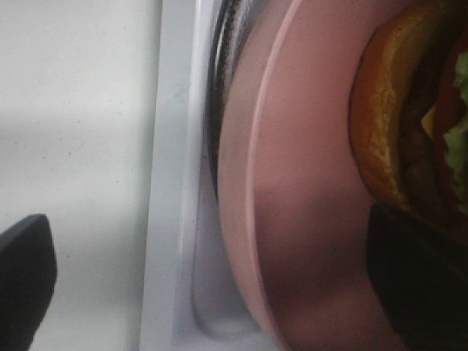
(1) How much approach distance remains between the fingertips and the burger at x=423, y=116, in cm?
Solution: About 6.2 cm along the axis.
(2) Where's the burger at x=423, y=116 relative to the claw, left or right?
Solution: It's right for the burger at x=423, y=116.
